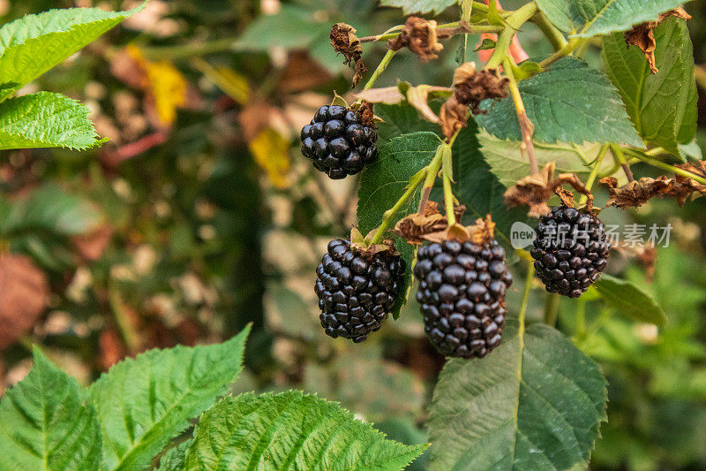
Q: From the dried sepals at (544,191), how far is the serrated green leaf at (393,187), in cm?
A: 3.8 cm
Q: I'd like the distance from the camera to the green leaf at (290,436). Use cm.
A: 20.1 cm
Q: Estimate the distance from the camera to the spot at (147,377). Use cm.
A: 22.8 cm
